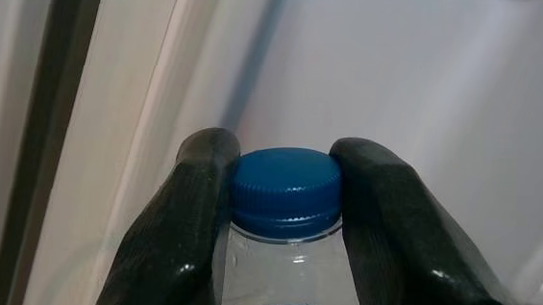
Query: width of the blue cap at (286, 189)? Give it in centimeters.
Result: roughly 2.4cm
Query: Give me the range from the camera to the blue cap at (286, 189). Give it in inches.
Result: roughly 3.2in
